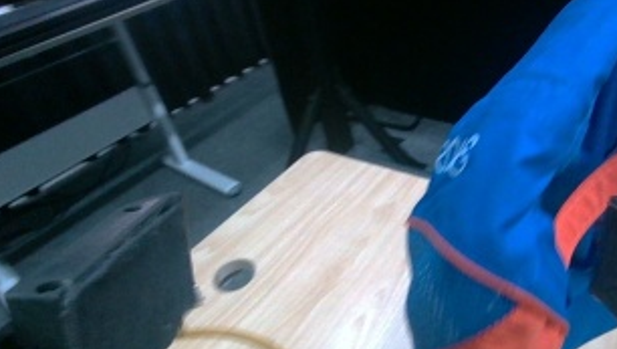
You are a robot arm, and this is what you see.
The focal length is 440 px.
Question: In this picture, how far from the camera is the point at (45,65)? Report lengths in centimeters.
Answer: That's 184.0cm.

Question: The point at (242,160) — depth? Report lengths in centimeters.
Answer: Roughly 191.8cm from the viewpoint.

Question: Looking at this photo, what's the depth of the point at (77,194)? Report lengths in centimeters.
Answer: Around 198.6cm.

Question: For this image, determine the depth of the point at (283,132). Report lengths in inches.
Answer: Around 80.9in.

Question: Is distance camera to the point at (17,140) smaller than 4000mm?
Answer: Yes.

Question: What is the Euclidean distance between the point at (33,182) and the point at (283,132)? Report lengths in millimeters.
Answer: Looks like 975mm.

